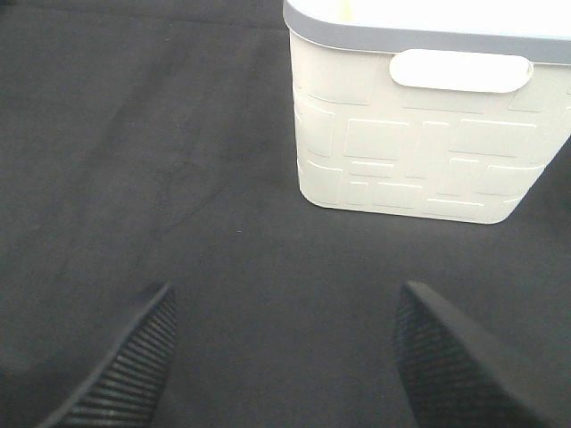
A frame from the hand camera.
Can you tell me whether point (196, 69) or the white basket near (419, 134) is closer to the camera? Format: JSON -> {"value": "white basket near (419, 134)"}
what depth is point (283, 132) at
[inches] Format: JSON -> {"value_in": 21.1}
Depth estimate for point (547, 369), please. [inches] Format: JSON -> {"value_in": 14.1}
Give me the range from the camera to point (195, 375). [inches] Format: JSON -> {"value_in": 14.0}
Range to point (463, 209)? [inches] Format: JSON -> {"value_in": 17.0}
